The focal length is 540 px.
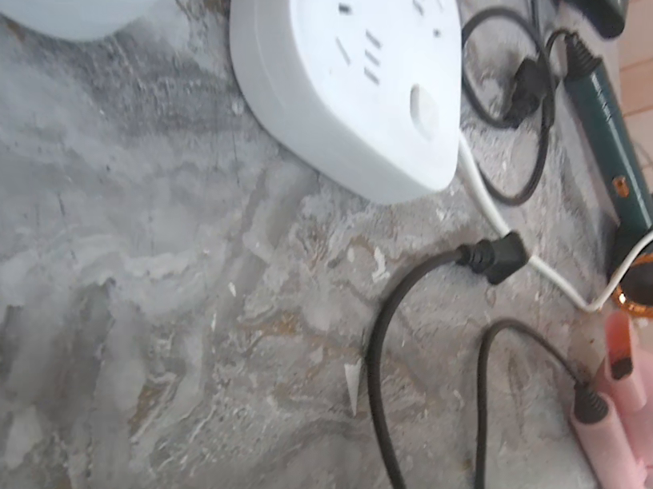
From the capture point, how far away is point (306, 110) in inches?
6.69

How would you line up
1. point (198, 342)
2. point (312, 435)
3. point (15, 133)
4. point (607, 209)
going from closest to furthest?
point (15, 133) → point (198, 342) → point (312, 435) → point (607, 209)

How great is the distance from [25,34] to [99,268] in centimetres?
5.0

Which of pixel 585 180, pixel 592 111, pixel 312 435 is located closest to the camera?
pixel 312 435

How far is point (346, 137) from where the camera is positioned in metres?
0.176

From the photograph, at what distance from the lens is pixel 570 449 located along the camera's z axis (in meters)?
0.359

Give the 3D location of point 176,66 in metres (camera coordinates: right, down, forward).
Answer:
(-0.040, -0.044, 0.165)

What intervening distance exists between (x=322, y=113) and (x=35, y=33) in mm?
70

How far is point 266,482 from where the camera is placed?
160mm

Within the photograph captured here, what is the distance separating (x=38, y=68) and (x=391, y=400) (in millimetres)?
150

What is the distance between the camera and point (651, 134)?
65.4 cm

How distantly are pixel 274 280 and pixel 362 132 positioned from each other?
0.052 meters

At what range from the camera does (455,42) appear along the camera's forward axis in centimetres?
23.4

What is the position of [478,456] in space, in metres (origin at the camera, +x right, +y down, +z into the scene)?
(0.077, 0.100, 0.251)

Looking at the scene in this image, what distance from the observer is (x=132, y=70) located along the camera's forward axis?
0.509ft

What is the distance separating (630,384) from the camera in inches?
14.28

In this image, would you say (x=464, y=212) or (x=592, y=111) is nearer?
(x=464, y=212)

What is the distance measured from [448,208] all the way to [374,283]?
7.5 centimetres

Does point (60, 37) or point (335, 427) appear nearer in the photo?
point (60, 37)

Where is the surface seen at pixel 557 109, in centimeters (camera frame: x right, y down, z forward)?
(18.5, -9.8, 42.9)

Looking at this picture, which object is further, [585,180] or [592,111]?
[585,180]

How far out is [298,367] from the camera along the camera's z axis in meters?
0.178

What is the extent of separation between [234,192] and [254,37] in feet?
0.136
